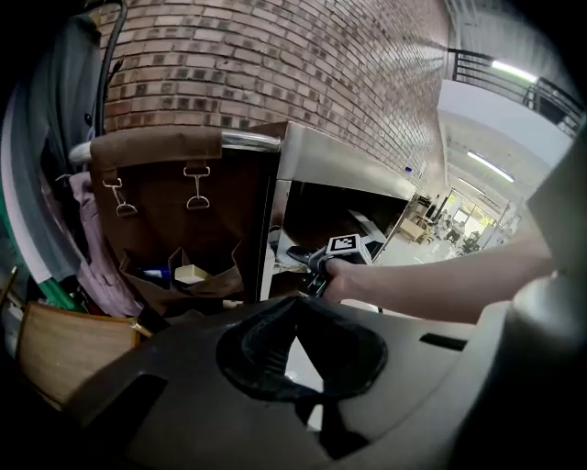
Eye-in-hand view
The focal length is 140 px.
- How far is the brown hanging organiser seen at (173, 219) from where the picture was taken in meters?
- About 0.164m.
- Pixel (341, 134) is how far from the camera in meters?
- It's about 0.764m away.
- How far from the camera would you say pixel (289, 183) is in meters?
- Looks like 0.202m.
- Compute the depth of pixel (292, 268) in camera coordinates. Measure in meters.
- 0.374m, roughly.
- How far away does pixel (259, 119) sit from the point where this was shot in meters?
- Approximately 0.515m.
